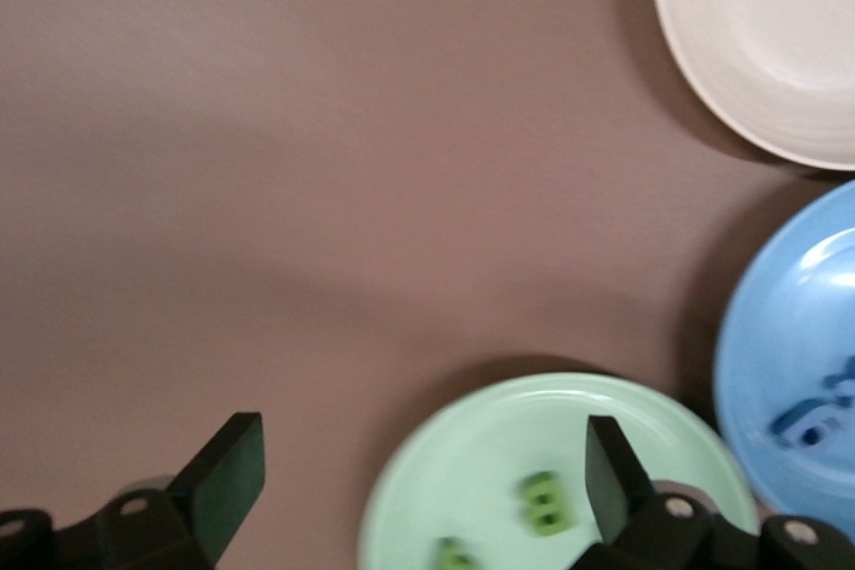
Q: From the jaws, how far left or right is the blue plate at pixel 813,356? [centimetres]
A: 19.6 centimetres right
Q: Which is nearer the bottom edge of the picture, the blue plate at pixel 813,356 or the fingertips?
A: the fingertips
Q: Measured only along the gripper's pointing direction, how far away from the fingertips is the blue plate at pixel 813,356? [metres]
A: about 0.123 metres
